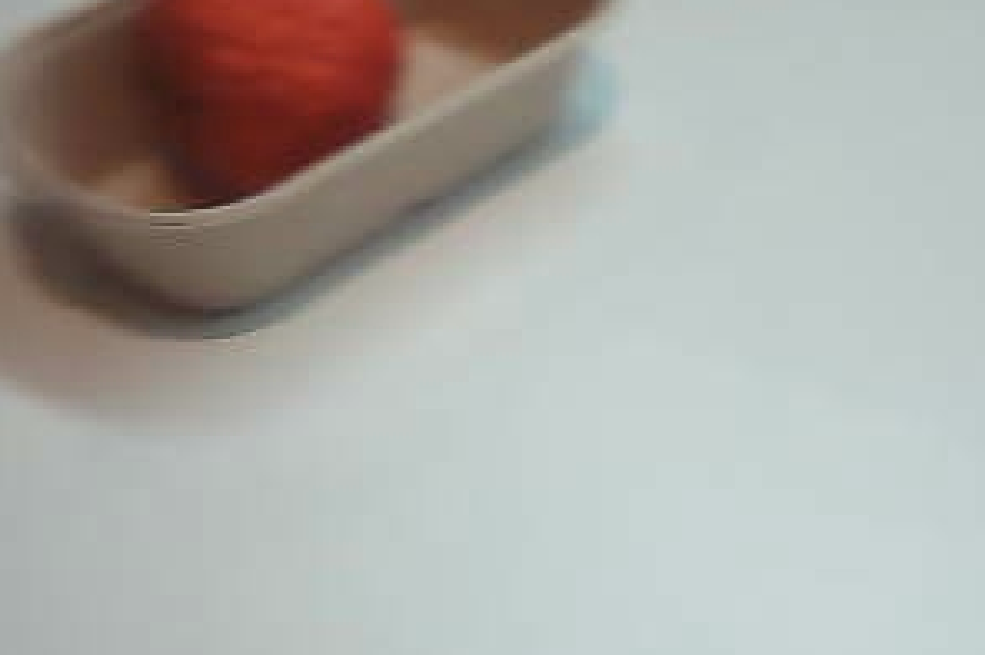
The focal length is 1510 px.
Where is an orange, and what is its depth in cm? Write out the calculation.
Pixel: (267, 58)
Opposite edges: (158, 94), (394, 3)
Span in pixels = √((394 − 158)² + (94 − 3)²) = 253 px
True span ≈ 7.1 cm
Depth = focal length × true span ÷ span in pixels = 1510 × 7.1 ÷ 253 = 42.4 cm
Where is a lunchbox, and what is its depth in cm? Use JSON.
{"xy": [304, 231], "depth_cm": 40.8}
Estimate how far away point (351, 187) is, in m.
0.409
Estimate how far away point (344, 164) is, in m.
0.399
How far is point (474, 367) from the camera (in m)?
0.418
